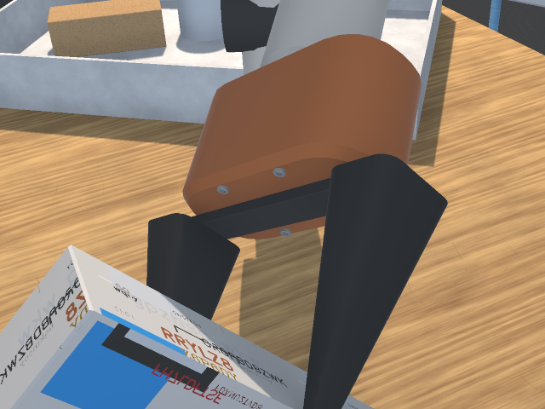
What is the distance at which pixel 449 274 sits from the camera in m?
0.673

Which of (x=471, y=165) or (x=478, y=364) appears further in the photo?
(x=471, y=165)

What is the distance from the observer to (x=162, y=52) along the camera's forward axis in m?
1.105

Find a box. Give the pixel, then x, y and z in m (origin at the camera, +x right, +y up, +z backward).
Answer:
(106,27), at (-0.237, 0.252, -1.090)

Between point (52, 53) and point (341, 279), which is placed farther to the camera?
point (52, 53)

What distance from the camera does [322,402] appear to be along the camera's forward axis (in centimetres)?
24.7

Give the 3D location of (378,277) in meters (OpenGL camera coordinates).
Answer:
(0.036, -0.025, -0.259)

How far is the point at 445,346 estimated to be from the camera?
60.3 cm

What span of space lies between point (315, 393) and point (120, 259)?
0.495m

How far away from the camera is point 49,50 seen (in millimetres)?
1133

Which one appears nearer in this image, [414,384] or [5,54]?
[414,384]

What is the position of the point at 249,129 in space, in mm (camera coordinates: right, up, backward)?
(-9, 31, -318)

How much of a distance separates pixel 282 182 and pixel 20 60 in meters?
0.727

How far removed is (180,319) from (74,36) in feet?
3.033

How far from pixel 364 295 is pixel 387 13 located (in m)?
0.996

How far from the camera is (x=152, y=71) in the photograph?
2.963ft

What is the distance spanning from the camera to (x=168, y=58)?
108.7 centimetres

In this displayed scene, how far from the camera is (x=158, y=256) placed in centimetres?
33.9
